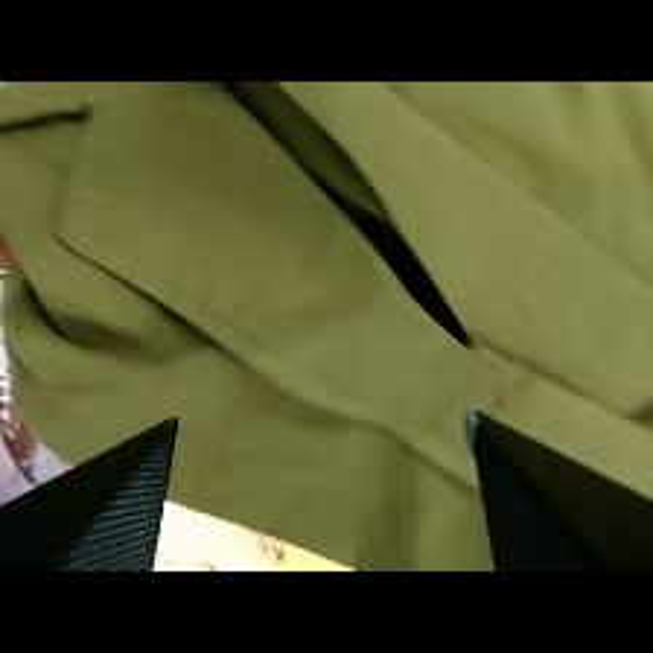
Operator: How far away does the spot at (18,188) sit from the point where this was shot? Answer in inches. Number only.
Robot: 10.5
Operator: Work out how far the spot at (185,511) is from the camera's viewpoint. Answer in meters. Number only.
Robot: 0.301
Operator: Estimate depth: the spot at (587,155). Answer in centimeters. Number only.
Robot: 29.6
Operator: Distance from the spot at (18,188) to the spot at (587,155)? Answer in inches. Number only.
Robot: 9.1
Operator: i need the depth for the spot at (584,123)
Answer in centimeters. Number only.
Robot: 29.4
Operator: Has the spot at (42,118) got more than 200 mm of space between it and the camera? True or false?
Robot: true
